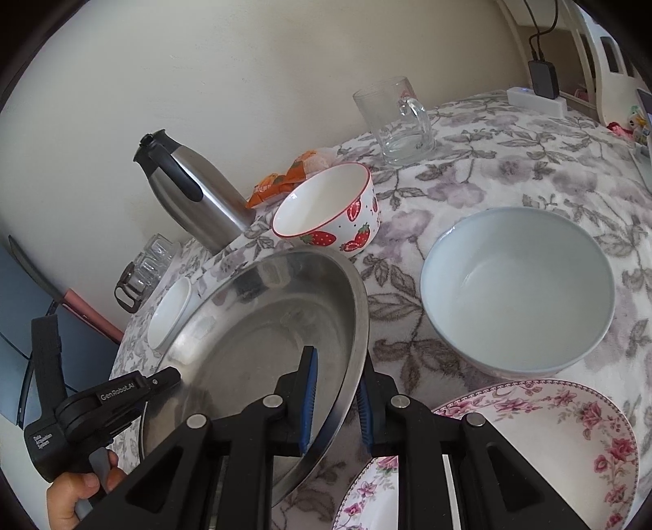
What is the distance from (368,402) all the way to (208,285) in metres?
0.391

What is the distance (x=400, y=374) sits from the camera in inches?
6.29

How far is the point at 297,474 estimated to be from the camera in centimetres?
8.0

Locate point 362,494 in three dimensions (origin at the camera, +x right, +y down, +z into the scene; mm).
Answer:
(18, 115, 104)

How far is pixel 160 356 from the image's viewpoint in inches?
14.39

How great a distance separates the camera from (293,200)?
27.9cm

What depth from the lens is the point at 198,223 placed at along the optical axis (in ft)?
1.315

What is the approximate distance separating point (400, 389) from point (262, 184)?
0.425 meters

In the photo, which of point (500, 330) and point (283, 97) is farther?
point (283, 97)

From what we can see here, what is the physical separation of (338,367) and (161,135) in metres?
0.468

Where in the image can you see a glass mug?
(393, 120)

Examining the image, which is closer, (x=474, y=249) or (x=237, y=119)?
(x=474, y=249)

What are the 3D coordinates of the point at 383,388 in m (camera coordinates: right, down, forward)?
(0.020, 0.038, 0.087)

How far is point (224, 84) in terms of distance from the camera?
38.3cm

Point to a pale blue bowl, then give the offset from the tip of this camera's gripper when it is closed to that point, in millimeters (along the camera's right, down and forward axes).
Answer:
[518, 285], offset (119, -38, -1)

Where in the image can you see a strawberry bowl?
[326,207]

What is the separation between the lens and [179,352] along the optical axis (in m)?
0.221

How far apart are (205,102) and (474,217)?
0.606 metres

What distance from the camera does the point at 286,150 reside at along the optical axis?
0.523 m

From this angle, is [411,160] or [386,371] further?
[411,160]
